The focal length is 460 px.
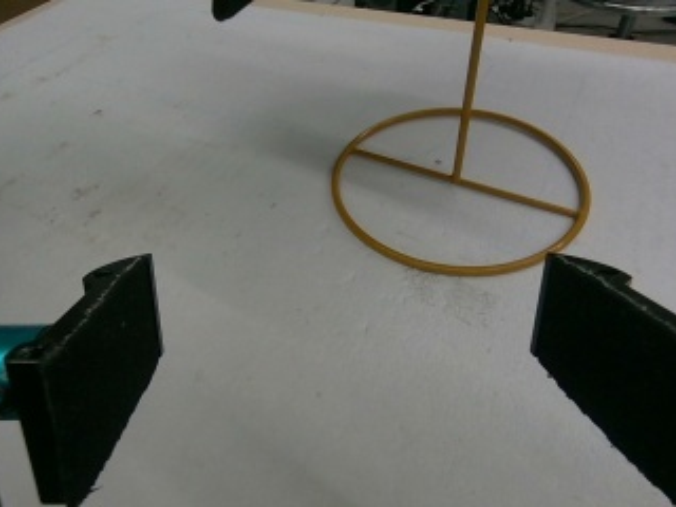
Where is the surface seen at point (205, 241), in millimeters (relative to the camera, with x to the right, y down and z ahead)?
(-83, -7, 282)

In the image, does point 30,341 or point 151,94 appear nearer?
point 30,341

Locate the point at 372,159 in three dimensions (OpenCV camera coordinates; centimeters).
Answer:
(2.4, -6.6, 32.5)

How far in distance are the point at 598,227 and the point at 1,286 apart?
0.359 m

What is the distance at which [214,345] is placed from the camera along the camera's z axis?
23.3cm

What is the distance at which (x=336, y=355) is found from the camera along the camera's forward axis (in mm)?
226

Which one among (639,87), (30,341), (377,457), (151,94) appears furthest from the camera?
(151,94)

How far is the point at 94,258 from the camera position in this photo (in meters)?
0.278

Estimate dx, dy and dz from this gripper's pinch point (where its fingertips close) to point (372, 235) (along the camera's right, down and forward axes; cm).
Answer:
(2.1, -1.7, 16.5)

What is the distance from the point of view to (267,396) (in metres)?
0.213

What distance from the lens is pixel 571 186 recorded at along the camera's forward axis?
295mm

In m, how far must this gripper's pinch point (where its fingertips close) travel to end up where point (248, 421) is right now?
0.123

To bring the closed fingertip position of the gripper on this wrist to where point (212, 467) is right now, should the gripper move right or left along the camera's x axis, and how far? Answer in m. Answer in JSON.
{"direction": "left", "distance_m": 0.053}

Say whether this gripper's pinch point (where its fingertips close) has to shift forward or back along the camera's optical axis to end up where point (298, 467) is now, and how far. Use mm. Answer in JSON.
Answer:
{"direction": "forward", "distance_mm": 79}

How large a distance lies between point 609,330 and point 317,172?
255mm

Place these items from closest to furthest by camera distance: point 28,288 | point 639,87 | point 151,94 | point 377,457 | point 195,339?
point 377,457 < point 195,339 < point 28,288 < point 639,87 < point 151,94

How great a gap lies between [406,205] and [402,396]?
0.126 metres

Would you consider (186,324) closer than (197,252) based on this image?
Yes

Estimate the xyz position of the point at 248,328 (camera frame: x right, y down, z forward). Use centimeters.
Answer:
(-4.8, 4.0, 23.9)

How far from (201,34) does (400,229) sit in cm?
36.4

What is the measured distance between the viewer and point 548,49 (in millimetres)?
412

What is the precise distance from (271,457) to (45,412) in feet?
0.496

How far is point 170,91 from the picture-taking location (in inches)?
16.25

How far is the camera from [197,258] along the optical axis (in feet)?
0.896

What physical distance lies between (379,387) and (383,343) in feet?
0.077

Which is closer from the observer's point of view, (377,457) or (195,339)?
(377,457)

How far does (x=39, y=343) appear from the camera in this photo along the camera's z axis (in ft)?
0.209
